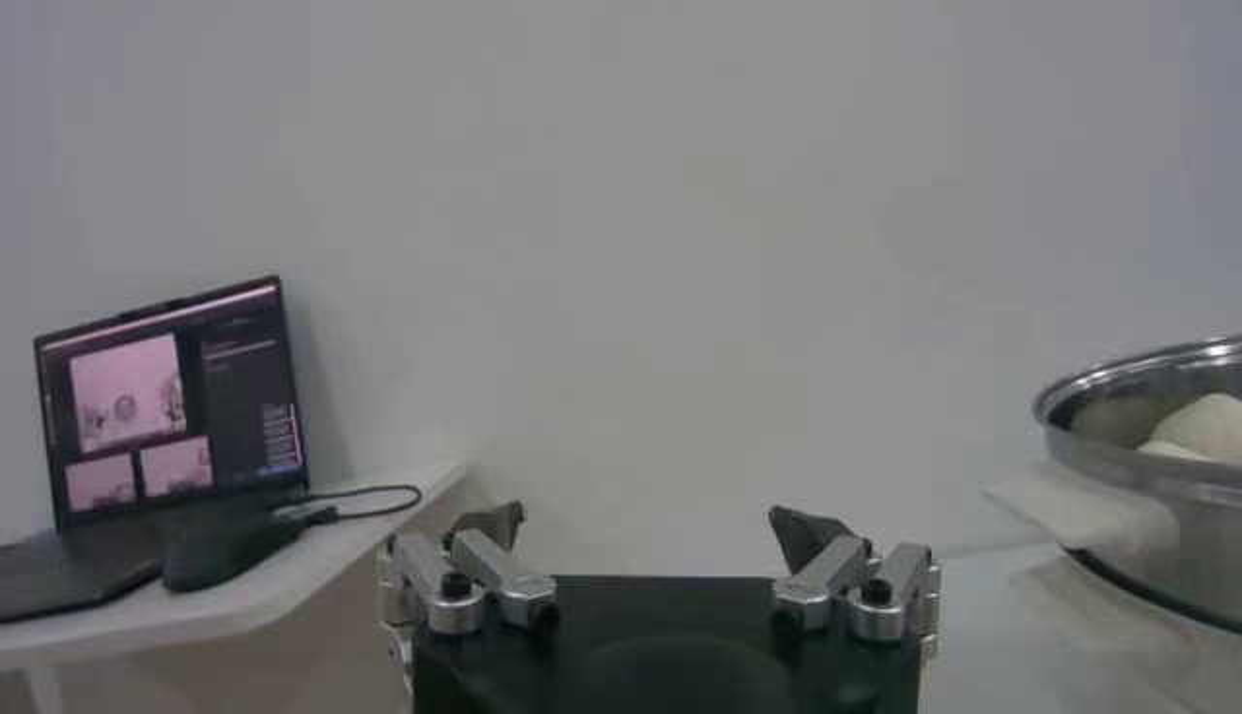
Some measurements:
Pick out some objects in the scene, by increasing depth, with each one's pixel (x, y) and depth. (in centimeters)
silver metal pot: [1093, 420]; 42.2 cm
black computer mouse: [200, 557]; 46.6 cm
black laptop: [165, 420]; 76.2 cm

